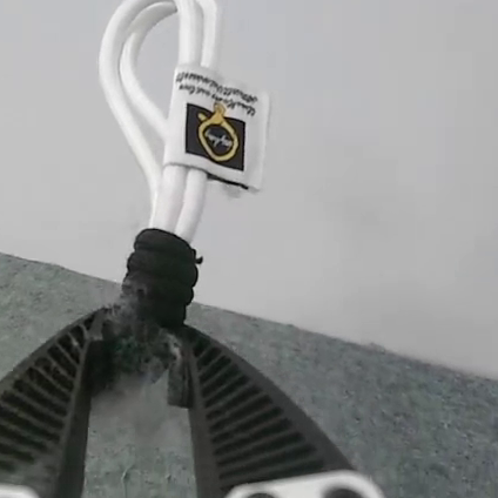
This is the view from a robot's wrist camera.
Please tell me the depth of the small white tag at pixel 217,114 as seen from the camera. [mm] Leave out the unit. 131
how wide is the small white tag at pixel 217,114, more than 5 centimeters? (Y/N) N.
